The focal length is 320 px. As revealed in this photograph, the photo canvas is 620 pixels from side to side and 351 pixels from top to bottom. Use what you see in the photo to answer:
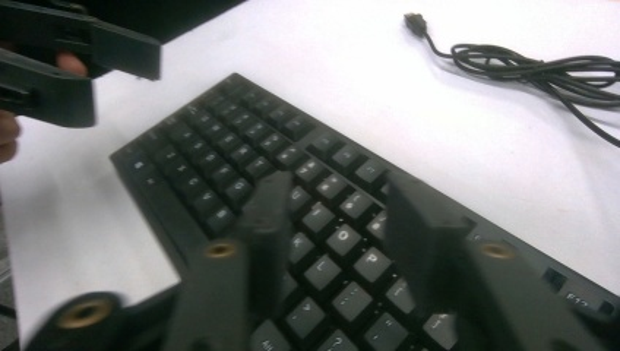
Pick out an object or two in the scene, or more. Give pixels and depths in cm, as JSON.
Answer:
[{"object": "black keyboard", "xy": [242, 154], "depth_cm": 21.2}]

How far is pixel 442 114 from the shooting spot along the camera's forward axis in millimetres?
230

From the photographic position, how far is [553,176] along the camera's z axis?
7.14 inches

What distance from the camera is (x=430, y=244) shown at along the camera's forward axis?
72mm

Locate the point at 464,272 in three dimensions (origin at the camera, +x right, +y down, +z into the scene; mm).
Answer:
(33, 21, 67)

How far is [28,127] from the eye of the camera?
0.33 m

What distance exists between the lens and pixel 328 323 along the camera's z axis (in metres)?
0.14

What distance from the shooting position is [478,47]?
254 mm

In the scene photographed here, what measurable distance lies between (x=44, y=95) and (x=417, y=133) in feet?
0.68

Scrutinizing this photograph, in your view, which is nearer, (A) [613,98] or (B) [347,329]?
(B) [347,329]

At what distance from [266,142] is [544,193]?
16.7cm

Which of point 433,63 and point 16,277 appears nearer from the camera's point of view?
point 16,277

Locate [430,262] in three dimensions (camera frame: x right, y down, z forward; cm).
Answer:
(2.8, 2.0, 7.3)

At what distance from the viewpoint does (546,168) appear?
0.607 feet

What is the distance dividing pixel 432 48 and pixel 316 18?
0.15 m

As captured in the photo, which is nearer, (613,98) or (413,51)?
(613,98)

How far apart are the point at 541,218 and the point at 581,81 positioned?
0.11 metres

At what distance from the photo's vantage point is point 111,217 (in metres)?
0.23
